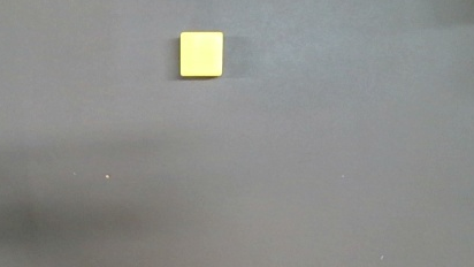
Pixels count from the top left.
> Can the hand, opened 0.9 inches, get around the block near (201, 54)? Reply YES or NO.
NO
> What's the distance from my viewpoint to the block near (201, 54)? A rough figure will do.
~52 centimetres
